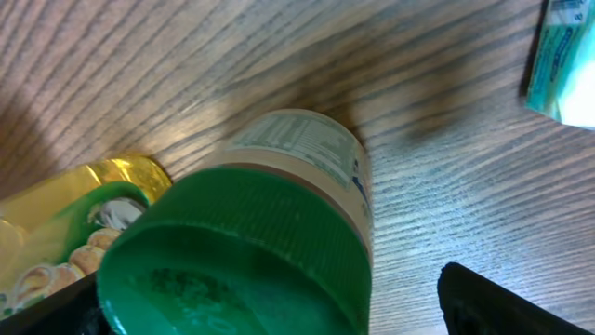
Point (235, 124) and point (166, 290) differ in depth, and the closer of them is point (166, 290).
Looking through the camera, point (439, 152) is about 124 millimetres away.
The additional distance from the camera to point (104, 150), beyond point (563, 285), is 29 millimetres.
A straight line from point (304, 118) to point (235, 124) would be 42 millimetres long.
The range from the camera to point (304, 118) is 111 millimetres.
